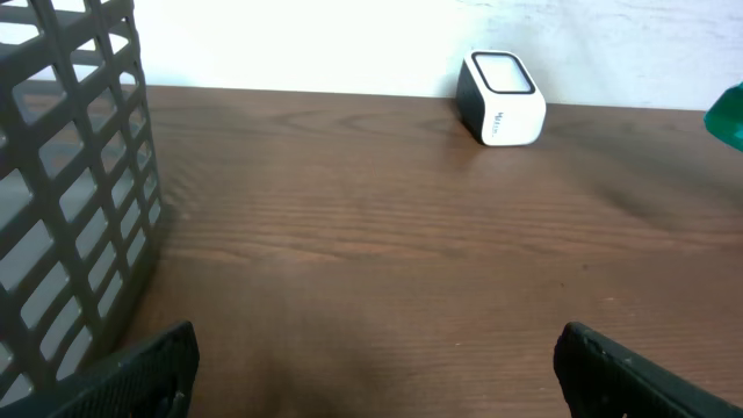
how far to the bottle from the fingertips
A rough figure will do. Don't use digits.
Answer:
thirty-four centimetres
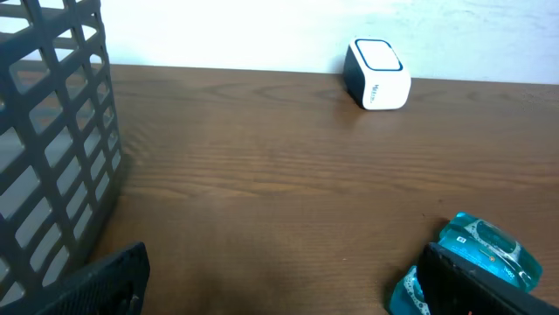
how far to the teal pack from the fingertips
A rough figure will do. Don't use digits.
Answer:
eighteen centimetres
